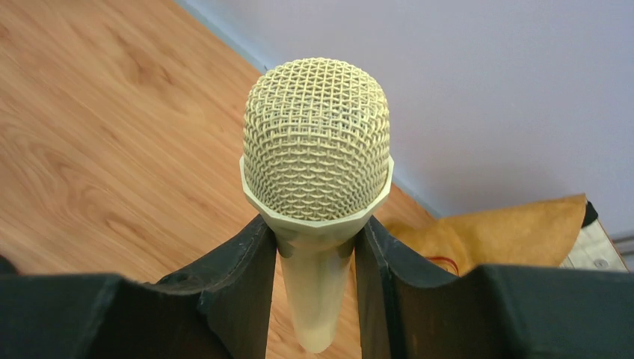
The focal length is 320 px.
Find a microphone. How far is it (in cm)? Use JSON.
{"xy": [315, 161], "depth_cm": 8.3}
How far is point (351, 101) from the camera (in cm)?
8.3
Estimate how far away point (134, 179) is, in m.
0.404
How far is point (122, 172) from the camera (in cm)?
40.1
